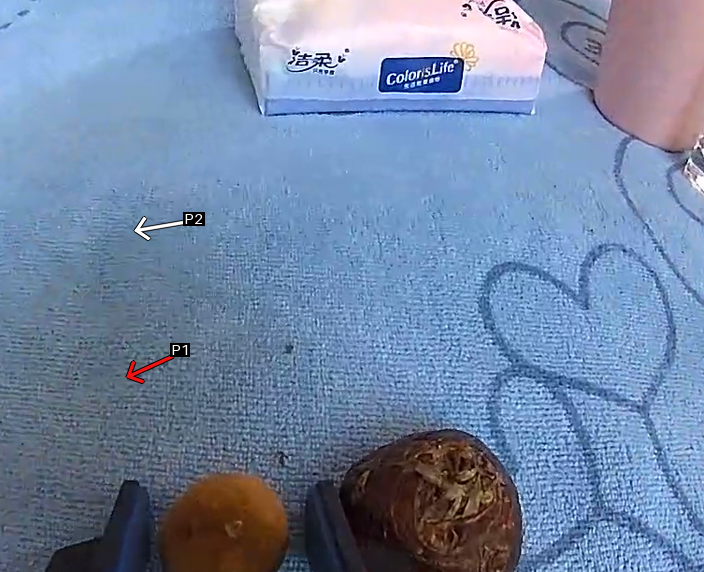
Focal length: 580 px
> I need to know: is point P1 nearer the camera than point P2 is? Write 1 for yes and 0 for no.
1
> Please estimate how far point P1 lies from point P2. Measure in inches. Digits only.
2
